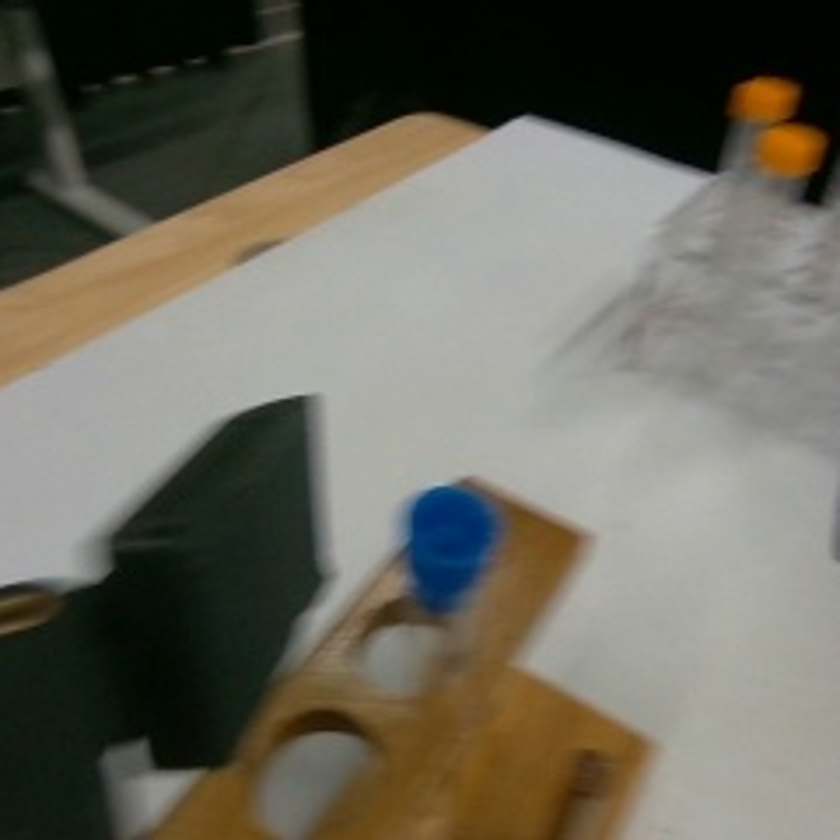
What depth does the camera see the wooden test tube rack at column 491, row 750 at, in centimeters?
20.7 centimeters
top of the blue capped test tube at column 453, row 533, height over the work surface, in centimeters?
12.2 centimeters
